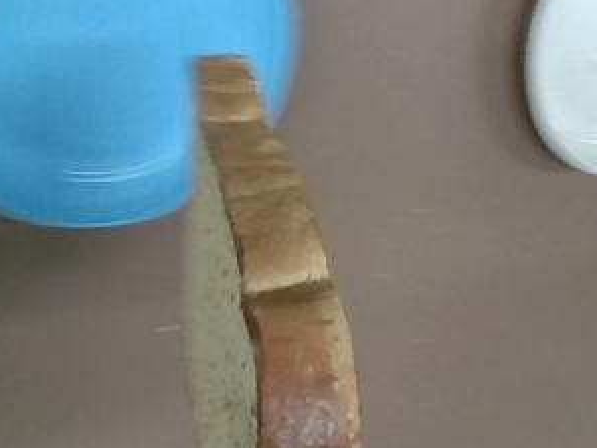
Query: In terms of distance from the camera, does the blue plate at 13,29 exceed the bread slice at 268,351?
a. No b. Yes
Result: b
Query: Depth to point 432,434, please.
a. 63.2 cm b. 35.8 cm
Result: a
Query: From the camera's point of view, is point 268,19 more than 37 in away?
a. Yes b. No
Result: b
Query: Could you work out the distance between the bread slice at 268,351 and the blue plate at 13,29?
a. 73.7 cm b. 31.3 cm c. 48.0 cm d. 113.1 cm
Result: b
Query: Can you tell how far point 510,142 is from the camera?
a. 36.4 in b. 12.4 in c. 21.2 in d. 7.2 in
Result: c
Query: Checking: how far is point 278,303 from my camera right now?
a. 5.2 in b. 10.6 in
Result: a
